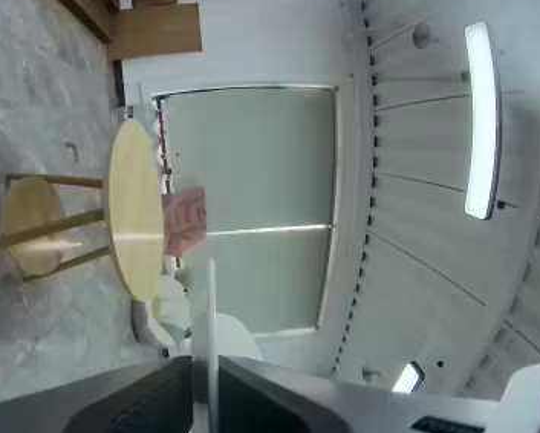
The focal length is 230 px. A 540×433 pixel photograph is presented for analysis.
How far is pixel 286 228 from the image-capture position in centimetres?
304.9

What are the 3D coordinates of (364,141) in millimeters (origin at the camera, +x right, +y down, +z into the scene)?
(1132, -880, 2769)

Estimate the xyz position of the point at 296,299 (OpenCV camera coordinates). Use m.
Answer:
(0.413, 1.193, 3.328)

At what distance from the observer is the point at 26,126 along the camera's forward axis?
2.377 ft

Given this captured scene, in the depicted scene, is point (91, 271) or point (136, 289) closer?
point (136, 289)

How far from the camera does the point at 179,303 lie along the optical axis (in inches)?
99.52

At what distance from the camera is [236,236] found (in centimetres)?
289.4

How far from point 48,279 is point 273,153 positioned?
2.549m

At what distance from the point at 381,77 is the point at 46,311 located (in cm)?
360.6

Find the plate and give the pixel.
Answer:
(207, 312)

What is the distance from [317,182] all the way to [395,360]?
227.6 centimetres

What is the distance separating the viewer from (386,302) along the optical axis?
2618mm

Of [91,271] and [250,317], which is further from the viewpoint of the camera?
[250,317]

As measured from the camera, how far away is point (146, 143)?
72.9 cm

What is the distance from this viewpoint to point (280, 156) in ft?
9.313

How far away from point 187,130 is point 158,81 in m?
0.626

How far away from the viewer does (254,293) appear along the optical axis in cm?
314.1

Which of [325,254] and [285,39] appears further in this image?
[325,254]
